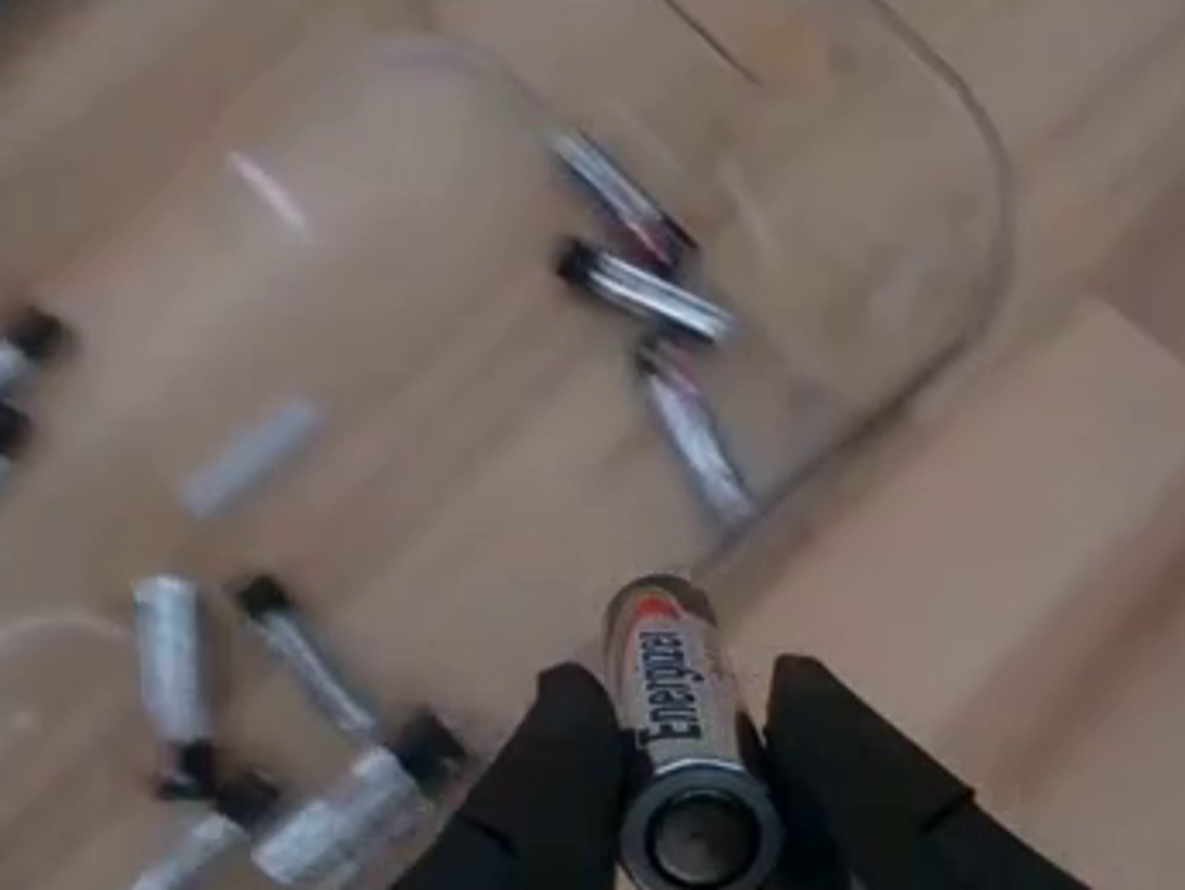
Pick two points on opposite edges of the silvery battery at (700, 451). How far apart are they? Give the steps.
Real span ≈ 4.7 cm
Opposite edges: (645, 341), (737, 525)
Span in pixels = √((737 - 645)² + (525 - 341)²) = 206 px
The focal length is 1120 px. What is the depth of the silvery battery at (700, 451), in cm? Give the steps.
Distance from the camera = focal length × real span / span in pixels = 1120 × 4.7 / 206 = 25.6 cm
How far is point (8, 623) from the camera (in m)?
0.264
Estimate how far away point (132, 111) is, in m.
0.282
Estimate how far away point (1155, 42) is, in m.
0.261
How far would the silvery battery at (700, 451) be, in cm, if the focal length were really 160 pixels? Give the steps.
Distance from the camera = focal length × real span / span in pixels = 160 × 4.7 / 206 = 3.7 cm
